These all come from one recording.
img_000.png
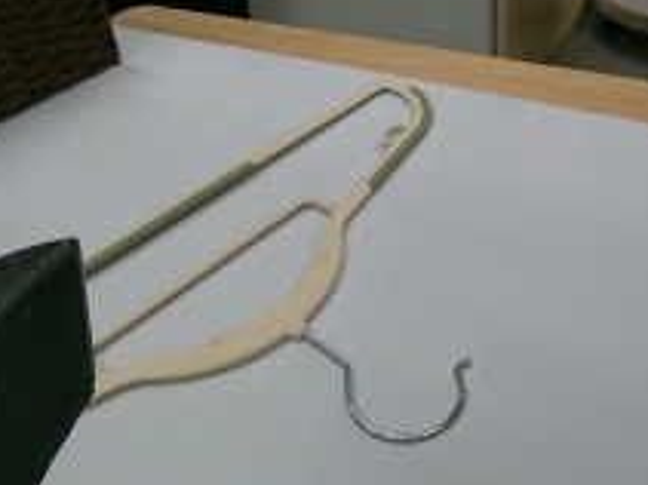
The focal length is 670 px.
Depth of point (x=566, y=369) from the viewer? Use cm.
Approx. 26.3 cm
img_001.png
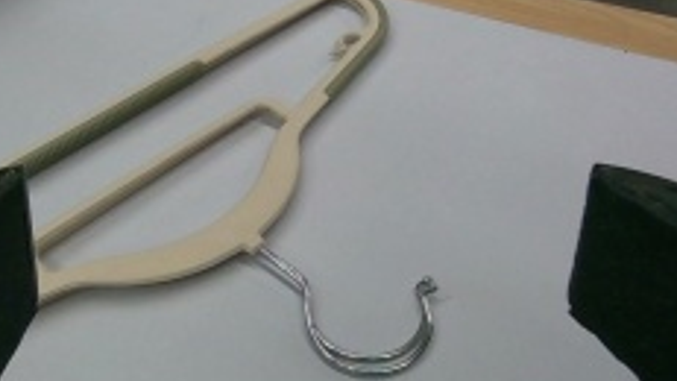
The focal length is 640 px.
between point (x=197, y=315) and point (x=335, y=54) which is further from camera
Point (x=335, y=54)
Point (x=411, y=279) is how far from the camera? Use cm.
Approx. 26.5 cm
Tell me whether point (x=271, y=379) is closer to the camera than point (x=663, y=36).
Yes
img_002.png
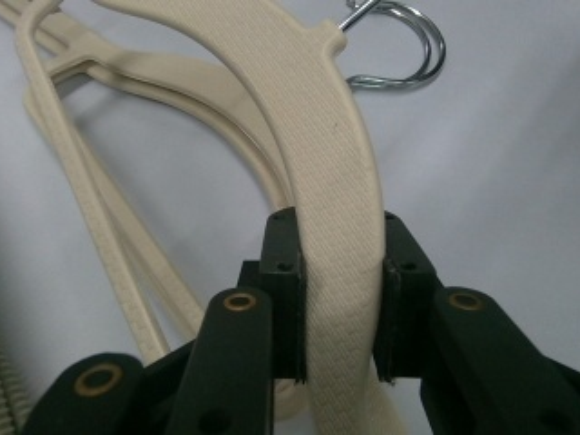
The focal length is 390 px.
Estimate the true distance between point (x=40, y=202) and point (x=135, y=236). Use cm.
Approx. 4.1 cm
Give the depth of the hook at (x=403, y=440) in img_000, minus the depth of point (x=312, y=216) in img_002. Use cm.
17.4 cm
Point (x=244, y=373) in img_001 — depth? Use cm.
Approx. 23.1 cm
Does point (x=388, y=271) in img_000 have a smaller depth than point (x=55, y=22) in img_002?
No
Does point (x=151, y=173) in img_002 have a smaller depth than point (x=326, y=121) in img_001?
Yes
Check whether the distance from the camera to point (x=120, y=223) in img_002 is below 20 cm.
Yes
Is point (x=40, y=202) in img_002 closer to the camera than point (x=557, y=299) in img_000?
Yes
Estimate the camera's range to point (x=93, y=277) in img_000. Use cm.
Approx. 34.7 cm
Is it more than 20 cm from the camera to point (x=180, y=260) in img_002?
No
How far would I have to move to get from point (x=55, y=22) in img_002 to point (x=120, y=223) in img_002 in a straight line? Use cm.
Approx. 10.3 cm
